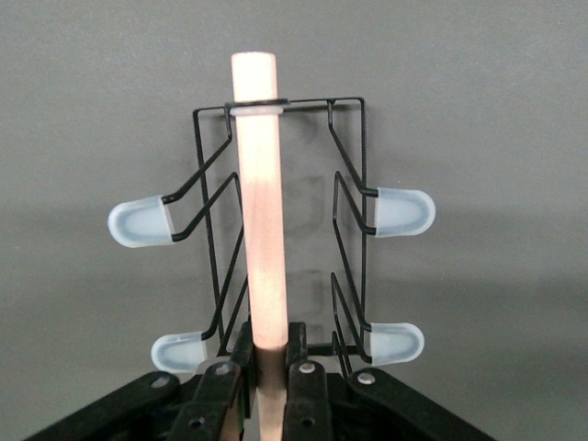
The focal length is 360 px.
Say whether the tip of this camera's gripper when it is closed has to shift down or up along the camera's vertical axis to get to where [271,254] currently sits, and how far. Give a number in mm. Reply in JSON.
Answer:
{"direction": "up", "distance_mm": 51}

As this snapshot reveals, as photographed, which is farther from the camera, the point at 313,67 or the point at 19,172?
the point at 19,172

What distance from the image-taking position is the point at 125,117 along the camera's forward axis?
0.977 feet

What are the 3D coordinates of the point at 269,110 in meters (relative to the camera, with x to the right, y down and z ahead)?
(-0.009, -0.039, 0.121)

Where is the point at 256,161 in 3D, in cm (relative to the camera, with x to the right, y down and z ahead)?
(-1.4, -2.2, 12.6)

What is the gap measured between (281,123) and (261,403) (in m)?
0.217

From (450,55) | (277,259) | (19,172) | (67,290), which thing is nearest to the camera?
(277,259)

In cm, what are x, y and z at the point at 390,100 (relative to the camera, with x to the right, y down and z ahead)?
(7.6, -10.1, 29.0)

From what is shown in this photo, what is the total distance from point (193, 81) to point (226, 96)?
0.029m

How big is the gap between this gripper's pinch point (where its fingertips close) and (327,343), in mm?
197

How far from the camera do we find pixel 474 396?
1.199ft

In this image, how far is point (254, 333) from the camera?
14.1 centimetres

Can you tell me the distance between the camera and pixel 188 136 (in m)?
0.301

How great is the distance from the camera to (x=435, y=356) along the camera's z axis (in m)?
0.353

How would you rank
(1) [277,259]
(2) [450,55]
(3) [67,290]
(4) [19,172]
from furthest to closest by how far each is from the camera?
1. (3) [67,290]
2. (4) [19,172]
3. (2) [450,55]
4. (1) [277,259]

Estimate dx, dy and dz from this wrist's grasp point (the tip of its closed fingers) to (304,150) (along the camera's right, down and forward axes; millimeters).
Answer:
(17, -125, 137)

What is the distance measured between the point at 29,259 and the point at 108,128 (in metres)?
0.152

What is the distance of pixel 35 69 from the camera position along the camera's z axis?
289mm

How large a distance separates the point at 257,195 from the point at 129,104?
22.7cm

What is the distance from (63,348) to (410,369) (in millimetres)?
353

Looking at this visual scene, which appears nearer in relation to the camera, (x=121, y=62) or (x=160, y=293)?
(x=121, y=62)

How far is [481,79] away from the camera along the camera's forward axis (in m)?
0.284

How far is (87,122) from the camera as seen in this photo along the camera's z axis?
0.983ft

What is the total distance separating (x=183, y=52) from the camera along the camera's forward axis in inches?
11.15

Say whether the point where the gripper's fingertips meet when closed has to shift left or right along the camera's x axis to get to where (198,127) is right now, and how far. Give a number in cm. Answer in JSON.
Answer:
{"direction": "left", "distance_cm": 7.2}

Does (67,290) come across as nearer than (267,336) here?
No

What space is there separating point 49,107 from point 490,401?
0.502 metres
